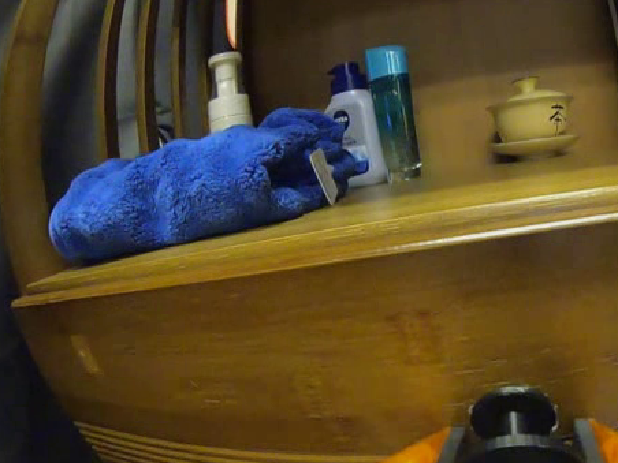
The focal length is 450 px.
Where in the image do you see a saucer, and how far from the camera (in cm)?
(533, 148), 38.2 cm

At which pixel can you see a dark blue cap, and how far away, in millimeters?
(346, 79), 453 millimeters

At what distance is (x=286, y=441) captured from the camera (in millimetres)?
171

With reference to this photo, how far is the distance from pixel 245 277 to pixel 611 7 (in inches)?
20.00

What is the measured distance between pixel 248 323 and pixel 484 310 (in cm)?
8.6

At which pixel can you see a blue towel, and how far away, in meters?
(201, 183), 0.228 meters

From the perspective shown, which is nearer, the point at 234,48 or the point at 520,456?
the point at 520,456

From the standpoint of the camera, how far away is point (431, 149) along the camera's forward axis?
0.503 meters

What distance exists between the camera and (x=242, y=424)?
17.8 cm

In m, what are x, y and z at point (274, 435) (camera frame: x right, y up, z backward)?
(-0.023, -0.094, -0.173)

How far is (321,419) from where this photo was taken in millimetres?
162

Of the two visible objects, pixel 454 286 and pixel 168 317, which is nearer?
pixel 454 286

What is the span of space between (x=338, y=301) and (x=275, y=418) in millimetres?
69

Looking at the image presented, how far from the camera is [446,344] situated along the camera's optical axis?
0.448ft

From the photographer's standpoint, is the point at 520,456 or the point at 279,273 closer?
the point at 520,456

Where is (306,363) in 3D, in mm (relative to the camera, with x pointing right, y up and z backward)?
(-4, -53, -158)

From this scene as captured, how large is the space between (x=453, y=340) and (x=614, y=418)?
0.071m

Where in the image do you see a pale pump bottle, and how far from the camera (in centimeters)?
(227, 94), 47.7 centimeters

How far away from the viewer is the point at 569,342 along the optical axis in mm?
121

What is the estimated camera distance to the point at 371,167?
0.446m

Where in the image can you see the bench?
(507,201)

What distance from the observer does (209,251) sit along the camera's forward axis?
0.560 ft

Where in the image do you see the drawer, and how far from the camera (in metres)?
[507, 331], 0.128 metres
